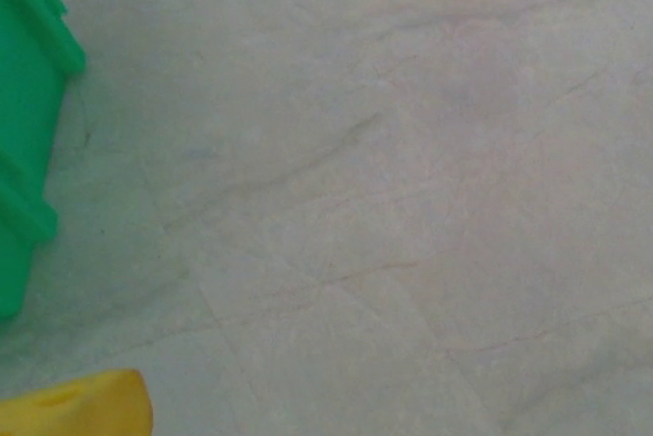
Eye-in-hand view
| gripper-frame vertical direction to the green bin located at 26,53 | up |
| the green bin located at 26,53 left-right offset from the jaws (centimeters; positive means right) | -14.8 |
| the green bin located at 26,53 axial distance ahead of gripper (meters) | 0.139 |
